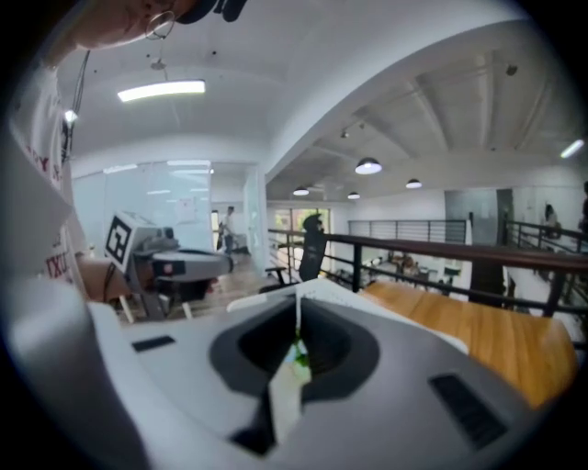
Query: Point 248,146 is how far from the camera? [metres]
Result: 2.66 metres
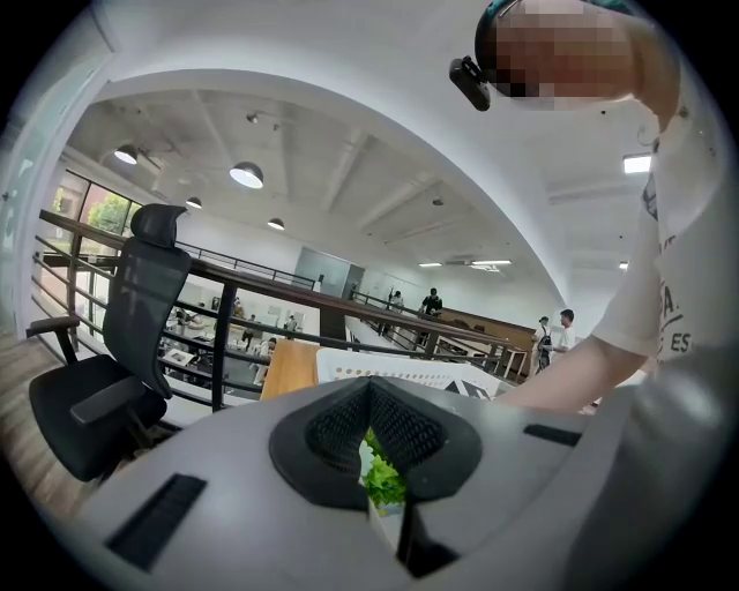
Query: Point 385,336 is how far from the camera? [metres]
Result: 4.64 metres
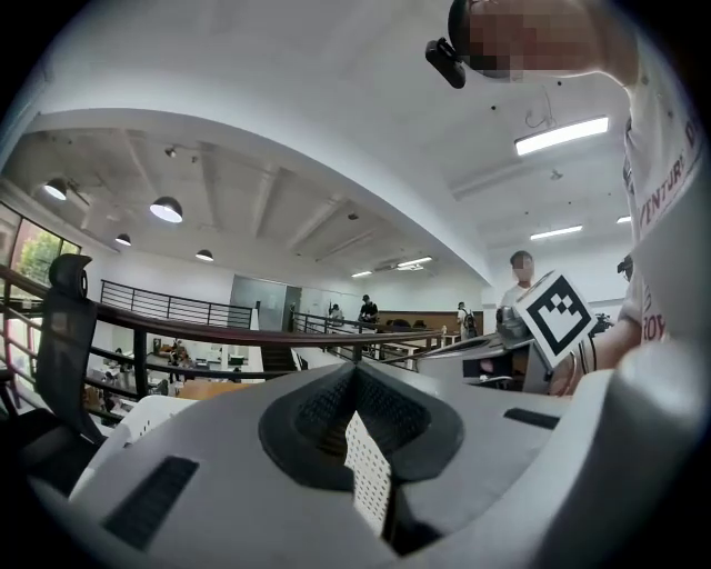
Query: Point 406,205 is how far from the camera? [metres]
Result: 1.77 metres
